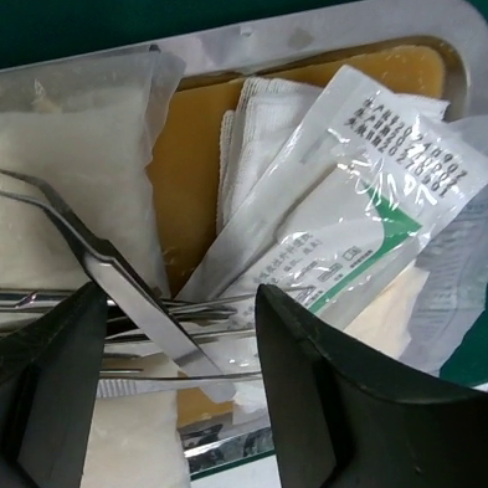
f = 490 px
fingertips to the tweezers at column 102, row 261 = 27 mm
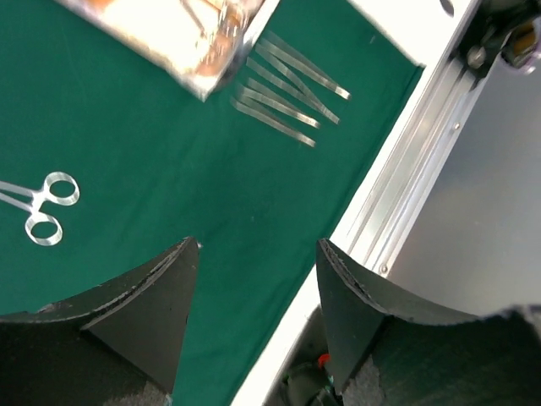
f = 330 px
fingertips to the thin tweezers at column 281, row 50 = 322 mm
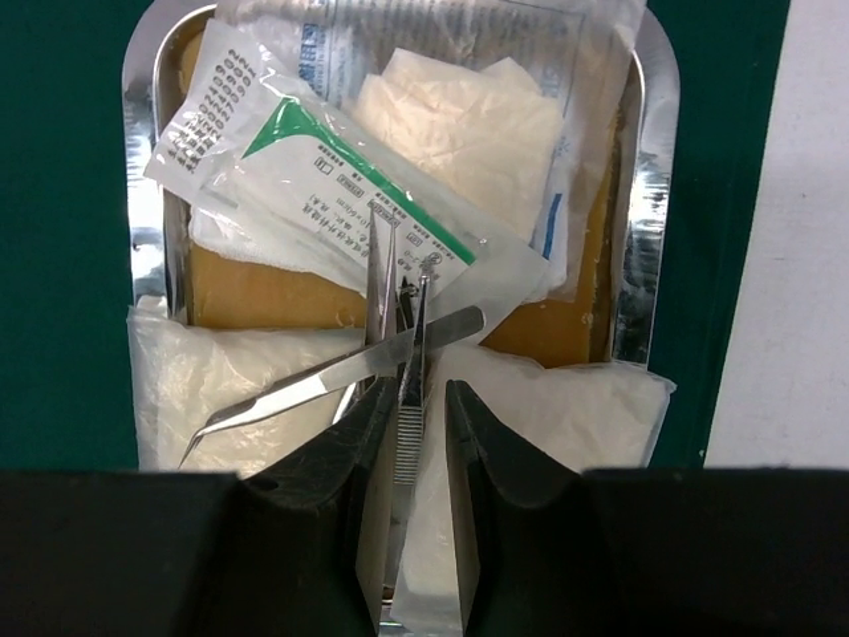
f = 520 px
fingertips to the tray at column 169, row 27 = 145 mm
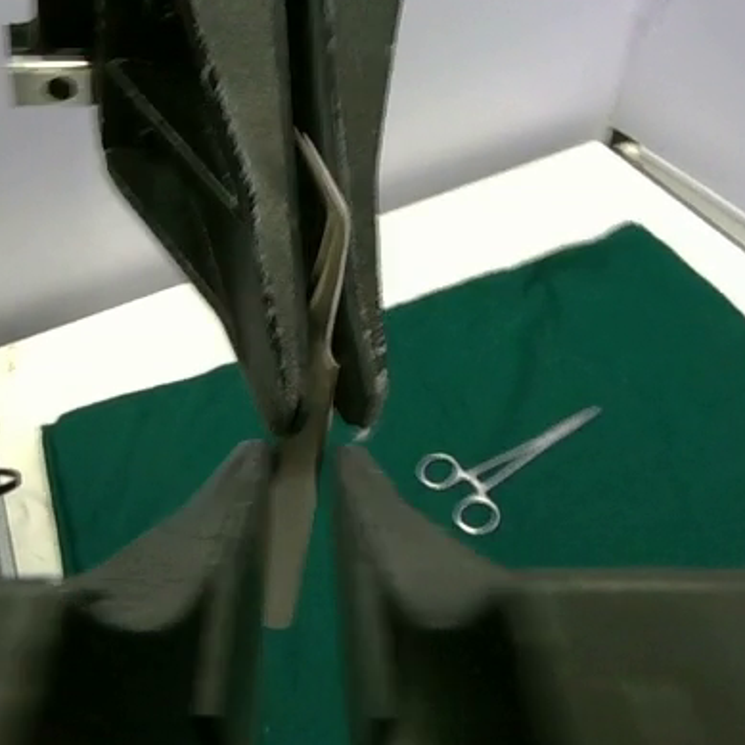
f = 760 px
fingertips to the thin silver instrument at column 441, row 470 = 441 mm
